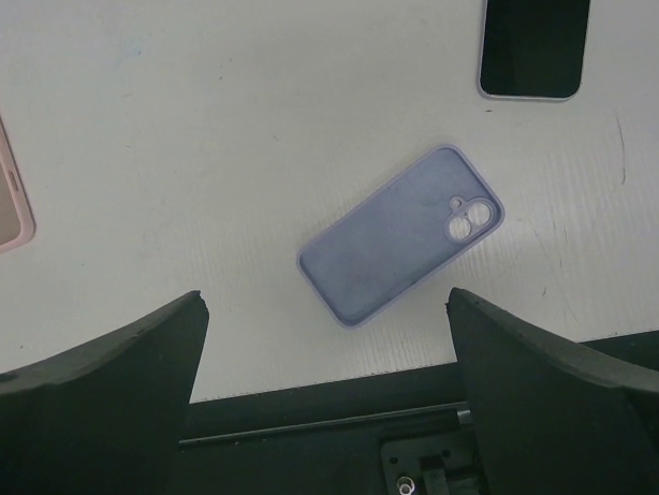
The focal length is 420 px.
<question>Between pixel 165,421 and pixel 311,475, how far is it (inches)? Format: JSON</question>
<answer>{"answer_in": 10.2}</answer>
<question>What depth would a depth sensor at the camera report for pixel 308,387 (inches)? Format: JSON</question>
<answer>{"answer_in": 13.2}</answer>
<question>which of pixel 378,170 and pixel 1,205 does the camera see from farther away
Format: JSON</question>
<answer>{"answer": "pixel 1,205"}</answer>
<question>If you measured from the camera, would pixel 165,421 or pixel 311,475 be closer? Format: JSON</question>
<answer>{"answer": "pixel 165,421"}</answer>
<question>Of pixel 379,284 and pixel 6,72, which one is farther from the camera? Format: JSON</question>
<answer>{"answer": "pixel 6,72"}</answer>
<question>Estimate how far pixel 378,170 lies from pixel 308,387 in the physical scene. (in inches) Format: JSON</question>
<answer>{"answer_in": 7.1}</answer>
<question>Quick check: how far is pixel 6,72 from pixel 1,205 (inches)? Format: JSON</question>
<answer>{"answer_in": 4.7}</answer>
